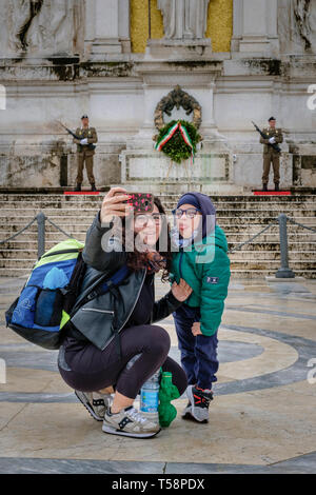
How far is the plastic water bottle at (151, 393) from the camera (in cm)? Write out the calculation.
Edges: (160, 369), (158, 422)
True span ≈ 27.8 cm
Span in the image = √((160 − 158)² + (422 − 369)²) = 53 px
Focal length ≈ 750 px
Depth = focal length × true span / span in the image = 750 × 27.8 / 53 = 393.4 cm
